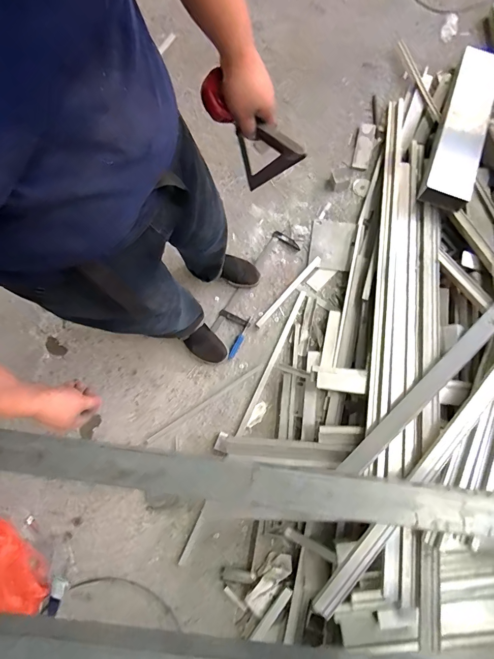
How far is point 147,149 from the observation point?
1.136 ft

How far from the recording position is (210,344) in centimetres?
128.7

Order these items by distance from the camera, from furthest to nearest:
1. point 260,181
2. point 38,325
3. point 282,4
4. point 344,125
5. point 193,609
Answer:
point 282,4, point 344,125, point 38,325, point 193,609, point 260,181

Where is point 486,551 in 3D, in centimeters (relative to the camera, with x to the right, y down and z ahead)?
(73.2, 68.1, 108.3)

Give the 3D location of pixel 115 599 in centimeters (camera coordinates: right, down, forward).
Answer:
(-43.7, 89.8, 117.6)

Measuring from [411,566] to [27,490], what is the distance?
1.238 meters

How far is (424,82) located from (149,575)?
2168 mm

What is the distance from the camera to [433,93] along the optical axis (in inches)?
58.53

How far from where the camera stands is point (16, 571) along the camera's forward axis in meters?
1.164

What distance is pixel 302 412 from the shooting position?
1.221m

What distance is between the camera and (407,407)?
3.545 feet

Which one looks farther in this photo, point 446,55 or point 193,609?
point 446,55

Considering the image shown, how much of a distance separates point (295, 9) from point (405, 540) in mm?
2213

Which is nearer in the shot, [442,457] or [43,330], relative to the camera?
[442,457]

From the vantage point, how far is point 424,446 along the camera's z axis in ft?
3.526

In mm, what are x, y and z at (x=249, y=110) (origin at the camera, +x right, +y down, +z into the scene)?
(4, -317, 512)

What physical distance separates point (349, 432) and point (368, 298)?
0.470 metres

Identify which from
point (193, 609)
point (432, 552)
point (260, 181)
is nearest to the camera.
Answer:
point (260, 181)

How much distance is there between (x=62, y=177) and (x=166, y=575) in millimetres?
1266

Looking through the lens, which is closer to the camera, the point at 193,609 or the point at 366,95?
the point at 193,609

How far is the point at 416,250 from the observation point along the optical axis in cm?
125.8

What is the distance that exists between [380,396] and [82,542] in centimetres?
109.8

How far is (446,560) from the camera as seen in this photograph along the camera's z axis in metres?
1.051
